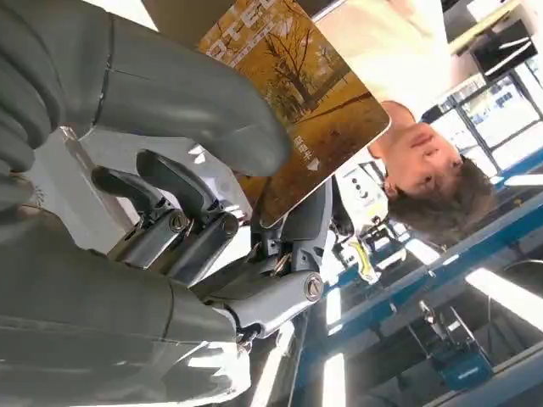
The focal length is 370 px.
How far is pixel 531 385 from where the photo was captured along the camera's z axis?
1.271 metres

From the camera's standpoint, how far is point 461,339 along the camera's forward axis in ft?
4.367

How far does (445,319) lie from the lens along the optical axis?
4.657 feet

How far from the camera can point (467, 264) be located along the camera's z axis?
2.163 meters

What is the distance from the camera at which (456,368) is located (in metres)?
1.307
